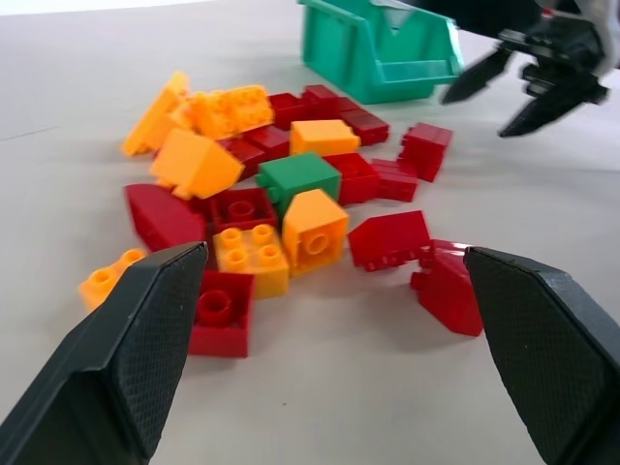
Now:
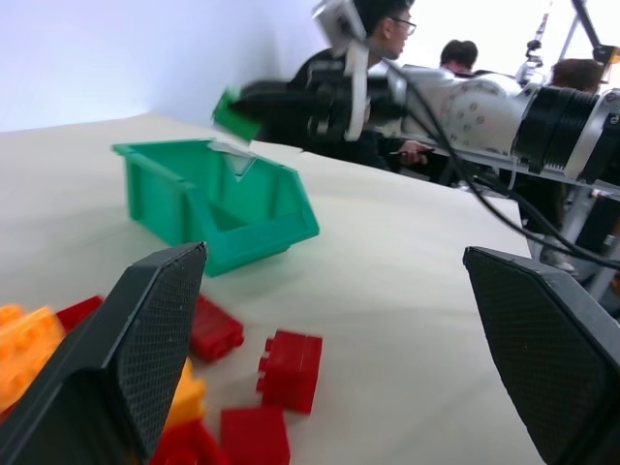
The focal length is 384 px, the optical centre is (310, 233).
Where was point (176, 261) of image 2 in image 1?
on the gripper
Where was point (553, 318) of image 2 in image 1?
on the gripper
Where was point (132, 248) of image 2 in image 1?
[305, 78]
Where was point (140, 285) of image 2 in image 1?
on the gripper
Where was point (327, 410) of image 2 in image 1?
[448, 183]
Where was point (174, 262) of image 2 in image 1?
on the gripper
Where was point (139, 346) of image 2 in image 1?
on the gripper
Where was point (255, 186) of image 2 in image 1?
[409, 38]
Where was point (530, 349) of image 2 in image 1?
on the gripper
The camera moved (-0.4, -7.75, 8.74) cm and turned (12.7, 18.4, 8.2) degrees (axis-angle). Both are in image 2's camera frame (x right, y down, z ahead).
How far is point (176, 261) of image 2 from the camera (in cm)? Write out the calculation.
Match in image 1: it moves with the camera, so can't triangulate
Depth by eye: about 8.2 cm
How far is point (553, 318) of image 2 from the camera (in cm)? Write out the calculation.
Match in image 1: it moves with the camera, so can't triangulate
Depth by eye: about 6.7 cm
